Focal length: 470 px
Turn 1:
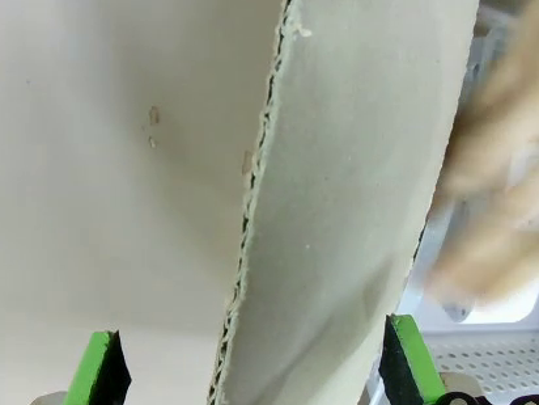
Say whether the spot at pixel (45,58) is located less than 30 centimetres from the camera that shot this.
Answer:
yes
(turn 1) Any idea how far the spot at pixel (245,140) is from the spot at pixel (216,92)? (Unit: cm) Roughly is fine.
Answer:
3
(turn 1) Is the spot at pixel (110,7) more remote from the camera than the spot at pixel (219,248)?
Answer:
no
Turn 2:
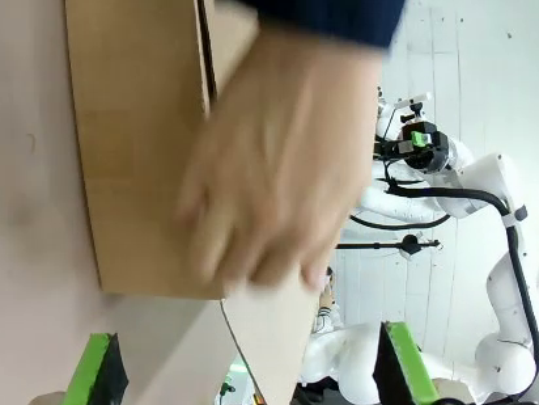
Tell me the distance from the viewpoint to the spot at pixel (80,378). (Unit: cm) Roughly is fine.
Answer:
11
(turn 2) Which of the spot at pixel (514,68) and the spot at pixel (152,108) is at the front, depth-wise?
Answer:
spot at pixel (152,108)
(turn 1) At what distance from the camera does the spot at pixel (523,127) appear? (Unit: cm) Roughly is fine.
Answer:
16
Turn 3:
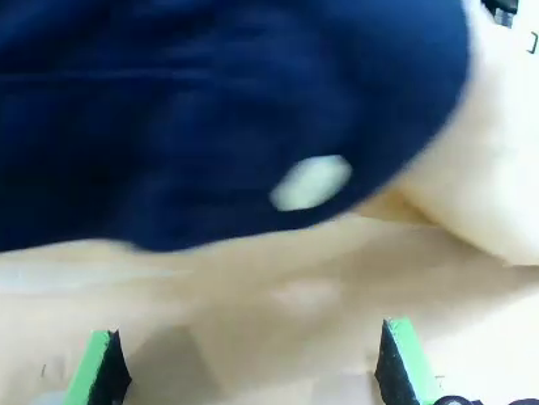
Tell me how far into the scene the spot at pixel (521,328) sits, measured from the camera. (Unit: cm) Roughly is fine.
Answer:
15
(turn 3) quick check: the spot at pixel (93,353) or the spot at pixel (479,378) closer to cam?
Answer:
spot at pixel (93,353)
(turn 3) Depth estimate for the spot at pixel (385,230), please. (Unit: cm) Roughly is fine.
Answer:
20
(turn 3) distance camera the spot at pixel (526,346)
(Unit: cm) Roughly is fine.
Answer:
15
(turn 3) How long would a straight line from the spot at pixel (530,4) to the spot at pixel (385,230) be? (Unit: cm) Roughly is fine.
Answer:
60
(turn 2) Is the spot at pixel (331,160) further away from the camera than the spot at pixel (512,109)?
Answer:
no
